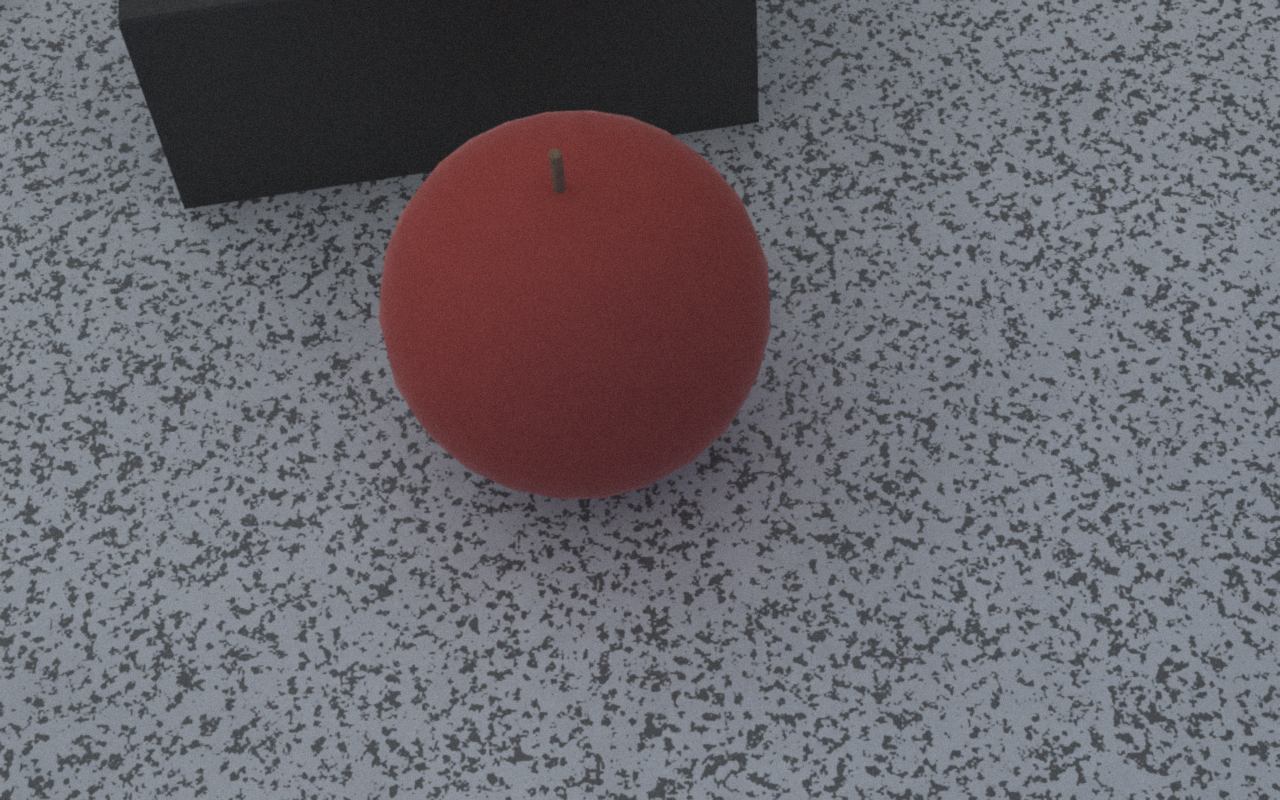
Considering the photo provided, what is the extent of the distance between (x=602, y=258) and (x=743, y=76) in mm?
113

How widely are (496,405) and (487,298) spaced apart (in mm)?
21

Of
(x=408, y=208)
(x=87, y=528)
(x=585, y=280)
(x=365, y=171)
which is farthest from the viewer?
(x=365, y=171)

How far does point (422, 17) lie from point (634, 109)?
60 millimetres

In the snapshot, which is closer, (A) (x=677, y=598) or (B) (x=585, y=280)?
(B) (x=585, y=280)

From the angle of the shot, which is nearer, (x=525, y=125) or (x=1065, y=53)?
(x=525, y=125)

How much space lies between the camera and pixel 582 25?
48.4 centimetres

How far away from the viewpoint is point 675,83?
0.50 meters

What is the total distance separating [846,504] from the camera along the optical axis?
0.46 meters

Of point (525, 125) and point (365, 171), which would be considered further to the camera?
point (365, 171)

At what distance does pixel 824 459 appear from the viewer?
1.525ft

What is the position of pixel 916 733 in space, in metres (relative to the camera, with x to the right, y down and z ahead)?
(0.054, 0.066, 0.427)

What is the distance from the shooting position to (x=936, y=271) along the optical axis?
1.614ft

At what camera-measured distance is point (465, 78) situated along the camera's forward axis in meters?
0.49

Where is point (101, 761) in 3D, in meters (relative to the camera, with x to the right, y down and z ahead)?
(-0.108, 0.072, 0.434)

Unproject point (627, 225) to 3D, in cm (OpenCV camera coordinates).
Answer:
(-0.2, -3.3, 41.2)

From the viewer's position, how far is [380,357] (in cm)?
48.7

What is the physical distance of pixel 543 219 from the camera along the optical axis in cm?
41.2

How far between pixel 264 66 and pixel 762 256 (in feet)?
0.41

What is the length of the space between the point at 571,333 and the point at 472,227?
0.03 metres

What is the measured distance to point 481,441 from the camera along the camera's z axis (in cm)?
42.3

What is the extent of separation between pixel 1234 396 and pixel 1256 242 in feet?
0.14

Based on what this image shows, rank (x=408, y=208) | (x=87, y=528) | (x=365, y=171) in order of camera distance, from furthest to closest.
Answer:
(x=365, y=171) → (x=87, y=528) → (x=408, y=208)
